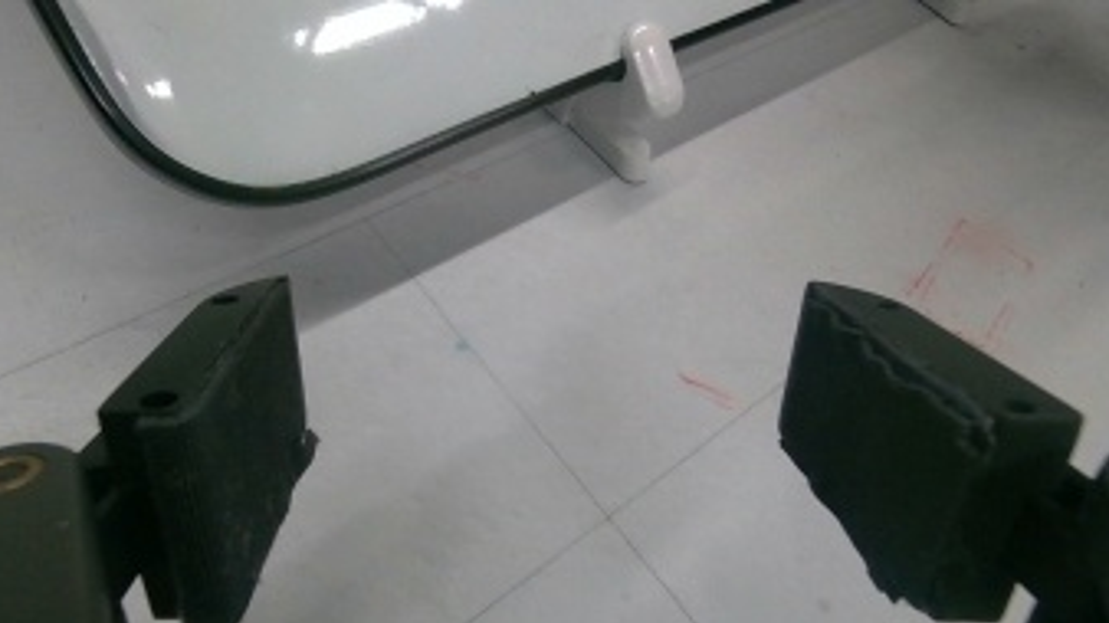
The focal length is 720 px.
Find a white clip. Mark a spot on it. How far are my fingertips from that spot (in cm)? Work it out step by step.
Where the fingertips would meet: at (533, 363), depth ≈ 10.8 cm
White clip: at (605, 113), depth ≈ 18.8 cm
Ahead = object depth - fingertip depth = 18.8 - 10.8 = 8.0 cm
Right of the fingertips ≈ 2.2 cm
Down from the fingertips ≈ -7.0 cm
Total distance = sqrt(ahead^2 + right^2 + down^2) = sqrt(8.0^2 + 2.2^2 + (-7.0)^2) = 10.9 cm
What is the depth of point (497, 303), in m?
0.170
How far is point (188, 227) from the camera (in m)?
0.166
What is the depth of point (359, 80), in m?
0.140
